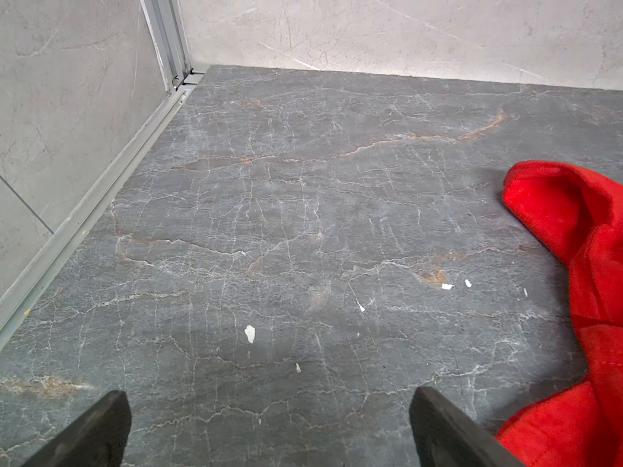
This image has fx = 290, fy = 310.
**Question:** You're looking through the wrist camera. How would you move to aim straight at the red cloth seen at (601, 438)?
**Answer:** 15.1 centimetres right and 4.5 centimetres down

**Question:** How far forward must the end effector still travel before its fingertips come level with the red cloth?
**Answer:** 1.9 centimetres

